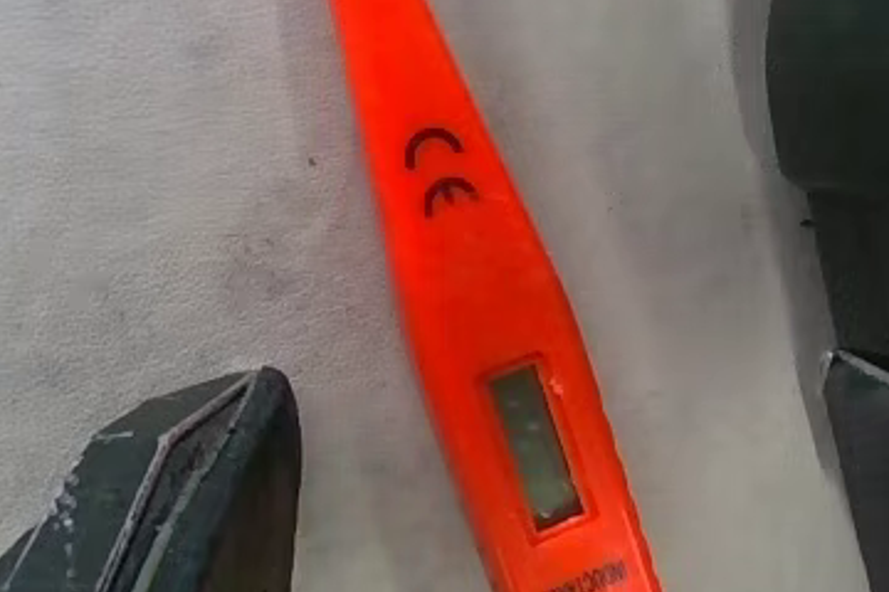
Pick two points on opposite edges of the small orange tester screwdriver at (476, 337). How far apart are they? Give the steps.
True span ≈ 1.8 cm
Endpoints: (410, 361), (571, 305)
Span in pixels = √((571 − 410)² + (361 − 305)²) = 170 px
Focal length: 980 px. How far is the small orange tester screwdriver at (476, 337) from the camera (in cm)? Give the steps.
Distance = focal length × true span / span in pixels = 980 × 1.8 / 170 = 10.4 cm
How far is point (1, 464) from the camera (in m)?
0.095
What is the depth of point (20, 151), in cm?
9.2
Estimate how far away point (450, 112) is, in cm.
9.7
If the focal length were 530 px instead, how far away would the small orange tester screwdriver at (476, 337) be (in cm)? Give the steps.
Distance = focal length × true span / span in pixels = 530 × 1.8 / 170 = 5.6 cm
